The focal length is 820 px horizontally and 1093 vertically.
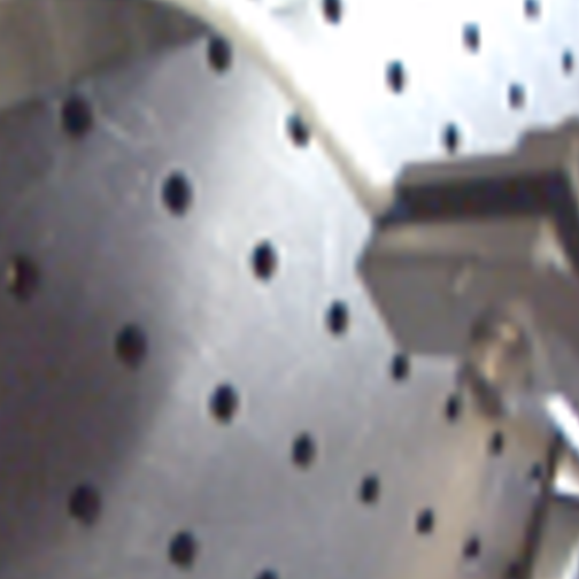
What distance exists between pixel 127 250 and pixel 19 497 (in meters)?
0.041

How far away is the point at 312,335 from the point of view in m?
0.185

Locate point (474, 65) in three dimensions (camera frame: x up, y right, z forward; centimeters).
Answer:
(4.7, 5.3, 22.3)

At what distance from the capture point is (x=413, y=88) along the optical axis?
0.206 metres

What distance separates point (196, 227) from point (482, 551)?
127 mm

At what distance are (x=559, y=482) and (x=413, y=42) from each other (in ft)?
0.401

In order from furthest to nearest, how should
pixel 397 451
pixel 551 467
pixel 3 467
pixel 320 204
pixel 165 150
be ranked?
pixel 551 467 > pixel 397 451 > pixel 320 204 > pixel 165 150 > pixel 3 467

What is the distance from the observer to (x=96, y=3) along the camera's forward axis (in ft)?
0.434

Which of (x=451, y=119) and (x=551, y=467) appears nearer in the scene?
(x=451, y=119)

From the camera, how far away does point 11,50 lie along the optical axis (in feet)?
0.432

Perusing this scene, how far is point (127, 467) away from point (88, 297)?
0.087 feet

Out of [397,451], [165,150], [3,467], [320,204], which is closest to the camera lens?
[3,467]

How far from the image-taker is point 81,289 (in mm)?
146

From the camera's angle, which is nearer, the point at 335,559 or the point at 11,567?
the point at 11,567

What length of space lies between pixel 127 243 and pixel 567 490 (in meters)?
0.173

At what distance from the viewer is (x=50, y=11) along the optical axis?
0.135 meters

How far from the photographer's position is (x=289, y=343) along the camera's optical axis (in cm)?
18.1

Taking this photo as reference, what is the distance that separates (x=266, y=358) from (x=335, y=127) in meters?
0.057

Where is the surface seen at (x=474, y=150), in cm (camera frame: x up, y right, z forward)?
(2.9, 5.2, 22.4)

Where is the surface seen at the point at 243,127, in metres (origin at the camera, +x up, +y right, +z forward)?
(0.026, -0.010, 0.170)

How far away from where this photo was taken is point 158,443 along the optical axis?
15.9 cm

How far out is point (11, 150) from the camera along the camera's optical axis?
136 millimetres

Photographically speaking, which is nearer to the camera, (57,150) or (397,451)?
(57,150)
